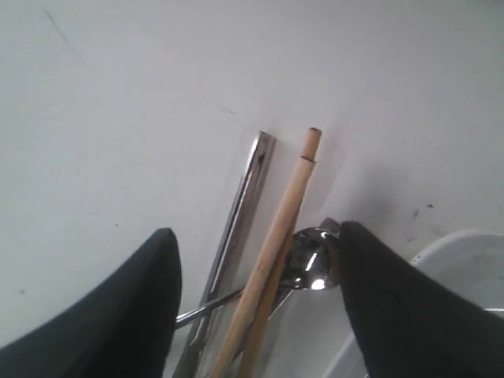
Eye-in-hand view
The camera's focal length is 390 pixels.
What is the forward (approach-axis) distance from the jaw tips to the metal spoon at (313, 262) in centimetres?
~5.5cm.
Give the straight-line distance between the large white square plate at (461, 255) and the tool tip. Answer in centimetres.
~12.2cm.
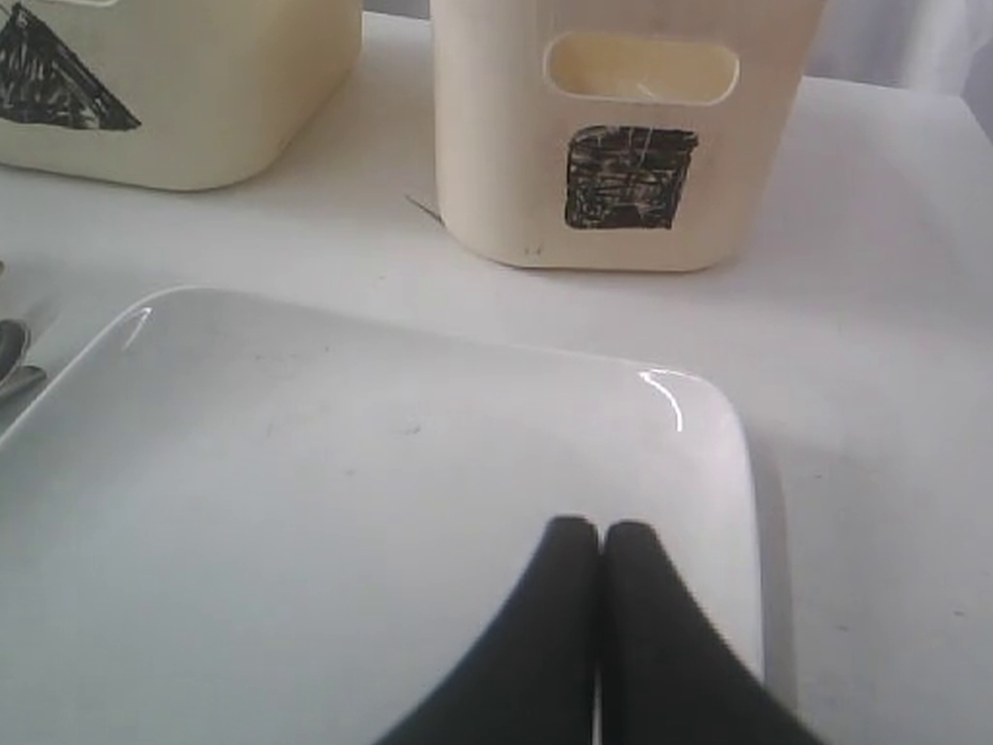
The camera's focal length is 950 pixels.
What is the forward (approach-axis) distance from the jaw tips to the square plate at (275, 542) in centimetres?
~15.7cm.
